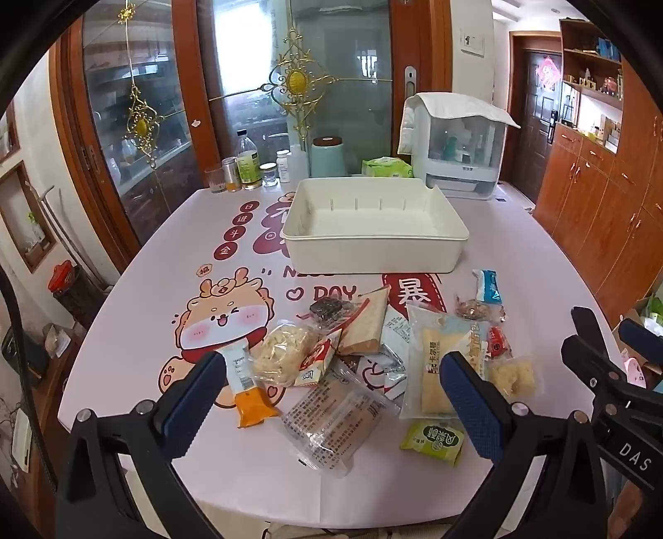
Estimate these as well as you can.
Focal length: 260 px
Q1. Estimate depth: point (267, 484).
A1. about 20.5 centimeters

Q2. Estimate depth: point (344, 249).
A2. about 38.7 centimeters

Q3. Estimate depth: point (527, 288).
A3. about 37.8 centimeters

